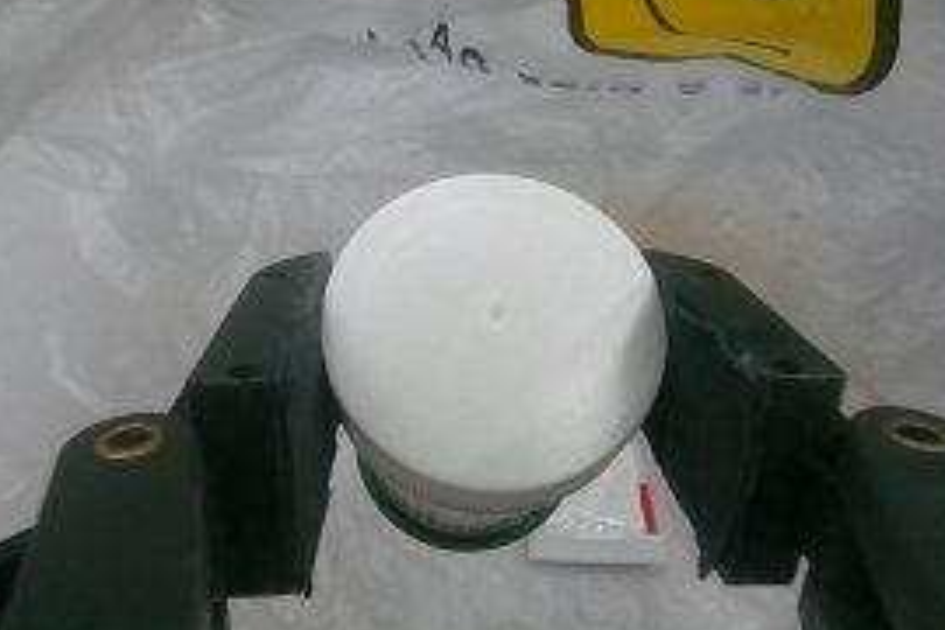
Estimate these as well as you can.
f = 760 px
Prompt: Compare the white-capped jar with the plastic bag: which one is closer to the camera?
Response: white-capped jar

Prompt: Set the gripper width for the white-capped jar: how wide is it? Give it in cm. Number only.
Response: 3.8

